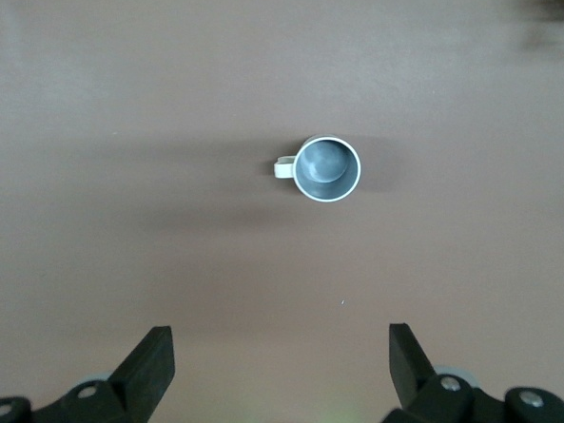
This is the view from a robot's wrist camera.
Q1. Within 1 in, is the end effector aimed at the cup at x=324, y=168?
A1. no

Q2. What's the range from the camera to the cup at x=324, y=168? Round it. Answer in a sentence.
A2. The camera sees the cup at x=324, y=168 at a depth of 21 in.

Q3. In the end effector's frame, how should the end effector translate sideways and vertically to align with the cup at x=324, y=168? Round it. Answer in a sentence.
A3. To line the gripper up with the cup at x=324, y=168 in its own frame, it should move 2 in to the right and 2 in up.

